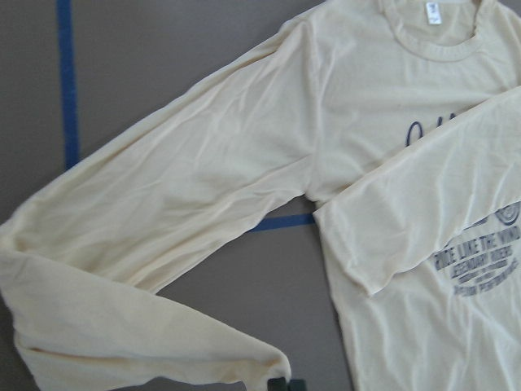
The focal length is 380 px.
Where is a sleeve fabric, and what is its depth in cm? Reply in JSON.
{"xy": [192, 177], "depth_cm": 30.6}
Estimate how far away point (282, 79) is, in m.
0.352
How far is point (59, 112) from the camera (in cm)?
27.3
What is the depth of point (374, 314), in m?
0.369
